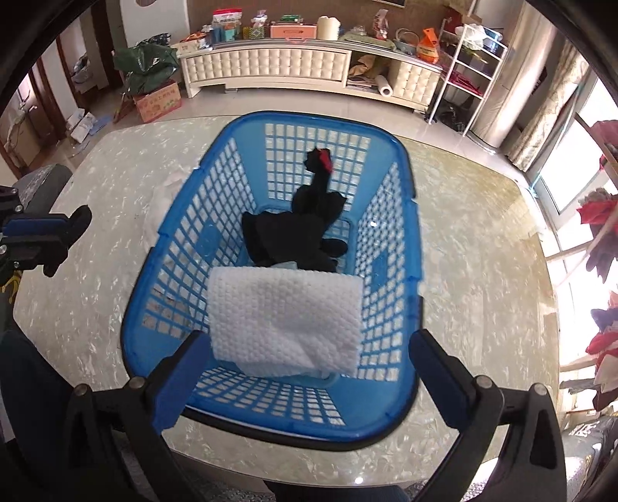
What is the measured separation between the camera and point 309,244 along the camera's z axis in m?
0.216

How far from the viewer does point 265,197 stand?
0.289m

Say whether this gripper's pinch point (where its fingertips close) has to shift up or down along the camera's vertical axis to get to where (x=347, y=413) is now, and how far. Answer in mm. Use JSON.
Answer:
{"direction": "down", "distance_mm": 54}

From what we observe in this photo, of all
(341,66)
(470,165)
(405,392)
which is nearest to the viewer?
(405,392)

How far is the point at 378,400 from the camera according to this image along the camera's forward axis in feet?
0.371

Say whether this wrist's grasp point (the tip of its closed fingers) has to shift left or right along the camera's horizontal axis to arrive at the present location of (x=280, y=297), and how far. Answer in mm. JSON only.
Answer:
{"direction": "left", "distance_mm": 24}

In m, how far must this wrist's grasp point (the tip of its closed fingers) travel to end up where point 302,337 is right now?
0.047

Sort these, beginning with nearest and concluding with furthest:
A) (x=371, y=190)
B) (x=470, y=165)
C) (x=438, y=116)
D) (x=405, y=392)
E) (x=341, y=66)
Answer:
(x=405, y=392), (x=371, y=190), (x=470, y=165), (x=341, y=66), (x=438, y=116)

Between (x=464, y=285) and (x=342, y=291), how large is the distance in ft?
0.693

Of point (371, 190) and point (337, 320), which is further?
point (371, 190)

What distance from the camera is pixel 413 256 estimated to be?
0.136 m

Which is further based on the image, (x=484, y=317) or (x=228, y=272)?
(x=484, y=317)

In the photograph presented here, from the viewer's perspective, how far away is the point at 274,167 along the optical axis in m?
0.253

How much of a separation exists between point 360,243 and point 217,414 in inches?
8.55

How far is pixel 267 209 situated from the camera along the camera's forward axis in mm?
295

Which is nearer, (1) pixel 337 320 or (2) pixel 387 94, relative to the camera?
(1) pixel 337 320

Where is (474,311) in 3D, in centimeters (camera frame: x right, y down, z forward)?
(21.9, 6.4, 25.6)

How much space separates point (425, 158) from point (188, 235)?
421 millimetres

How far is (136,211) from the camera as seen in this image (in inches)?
11.53

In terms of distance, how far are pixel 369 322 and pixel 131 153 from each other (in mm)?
544

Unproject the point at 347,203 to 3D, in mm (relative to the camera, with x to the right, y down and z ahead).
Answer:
(45, -74, 285)

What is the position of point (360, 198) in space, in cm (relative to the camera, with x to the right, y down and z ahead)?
(5.8, -7.5, 26.3)

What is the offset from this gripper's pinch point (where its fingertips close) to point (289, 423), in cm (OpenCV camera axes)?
(-1.1, 4.2, -3.3)

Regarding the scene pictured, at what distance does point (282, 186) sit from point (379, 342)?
0.210m

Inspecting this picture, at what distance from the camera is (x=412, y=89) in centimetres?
109.7

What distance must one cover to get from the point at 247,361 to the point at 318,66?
1.559 meters

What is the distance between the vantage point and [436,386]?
80mm
